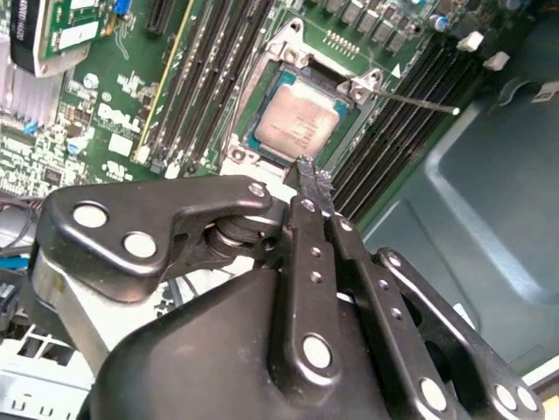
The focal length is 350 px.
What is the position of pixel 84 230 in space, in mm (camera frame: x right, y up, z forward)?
(-36, -4, 64)

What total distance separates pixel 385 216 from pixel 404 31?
0.123 m

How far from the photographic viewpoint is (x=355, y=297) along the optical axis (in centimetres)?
9.4

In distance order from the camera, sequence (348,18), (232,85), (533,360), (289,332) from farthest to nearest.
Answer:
(232,85) → (348,18) → (533,360) → (289,332)

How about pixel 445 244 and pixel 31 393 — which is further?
pixel 31 393

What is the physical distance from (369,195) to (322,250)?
0.168 metres

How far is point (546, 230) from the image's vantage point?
5.83 inches

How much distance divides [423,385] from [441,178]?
0.594 ft

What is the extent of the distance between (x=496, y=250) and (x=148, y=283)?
0.535 feet

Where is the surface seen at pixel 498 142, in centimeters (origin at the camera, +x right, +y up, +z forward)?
(12.3, 3.7, 19.2)

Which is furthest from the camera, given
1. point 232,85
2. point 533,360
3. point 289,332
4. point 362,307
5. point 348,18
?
point 232,85

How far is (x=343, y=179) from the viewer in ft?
0.799

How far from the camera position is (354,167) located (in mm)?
238

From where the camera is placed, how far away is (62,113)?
8.46 inches

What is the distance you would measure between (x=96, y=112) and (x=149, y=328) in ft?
0.654

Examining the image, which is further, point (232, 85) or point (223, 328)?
point (232, 85)

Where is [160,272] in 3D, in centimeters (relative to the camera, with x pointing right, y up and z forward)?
(-2.3, -1.3, 6.8)

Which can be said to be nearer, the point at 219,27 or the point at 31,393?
the point at 219,27

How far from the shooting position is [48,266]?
0.216 ft

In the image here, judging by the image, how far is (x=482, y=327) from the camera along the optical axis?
0.507 feet

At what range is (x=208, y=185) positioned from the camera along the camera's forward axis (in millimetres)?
102

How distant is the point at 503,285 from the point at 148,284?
155mm

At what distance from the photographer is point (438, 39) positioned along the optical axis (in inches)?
7.62
